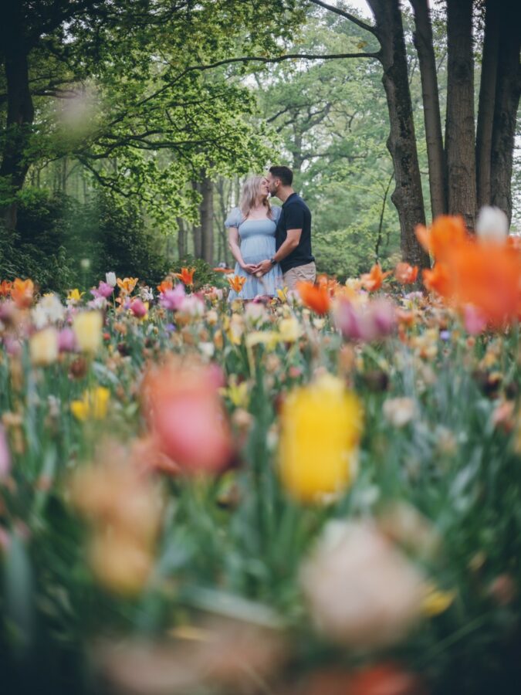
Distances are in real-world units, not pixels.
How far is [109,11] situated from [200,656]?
11.5m

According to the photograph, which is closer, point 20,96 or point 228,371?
point 228,371

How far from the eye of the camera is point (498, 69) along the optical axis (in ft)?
24.1

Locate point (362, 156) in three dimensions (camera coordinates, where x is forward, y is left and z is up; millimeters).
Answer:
(24547, -4206, 7886)

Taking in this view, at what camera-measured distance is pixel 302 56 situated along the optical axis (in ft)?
27.5

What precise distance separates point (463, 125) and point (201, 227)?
14016 mm

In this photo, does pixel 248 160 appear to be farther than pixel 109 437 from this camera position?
Yes

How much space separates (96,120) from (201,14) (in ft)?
9.47

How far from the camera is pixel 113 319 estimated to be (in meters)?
2.74

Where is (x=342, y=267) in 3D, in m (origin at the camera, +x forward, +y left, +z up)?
(24.95, -3.43, 3.35)

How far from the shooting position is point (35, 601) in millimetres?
683

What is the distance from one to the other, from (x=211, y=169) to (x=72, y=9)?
3710 millimetres

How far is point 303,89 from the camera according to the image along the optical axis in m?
24.1

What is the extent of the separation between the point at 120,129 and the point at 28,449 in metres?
12.1

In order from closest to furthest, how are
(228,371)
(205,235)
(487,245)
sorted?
1. (487,245)
2. (228,371)
3. (205,235)

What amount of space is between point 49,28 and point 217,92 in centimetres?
324

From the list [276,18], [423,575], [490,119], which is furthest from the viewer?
[276,18]

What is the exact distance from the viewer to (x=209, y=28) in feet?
32.6

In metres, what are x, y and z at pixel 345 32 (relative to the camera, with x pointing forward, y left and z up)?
(25.62, -3.66, 13.55)

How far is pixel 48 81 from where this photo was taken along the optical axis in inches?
600

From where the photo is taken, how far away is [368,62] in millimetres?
24359

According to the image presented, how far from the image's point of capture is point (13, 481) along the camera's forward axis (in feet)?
2.76
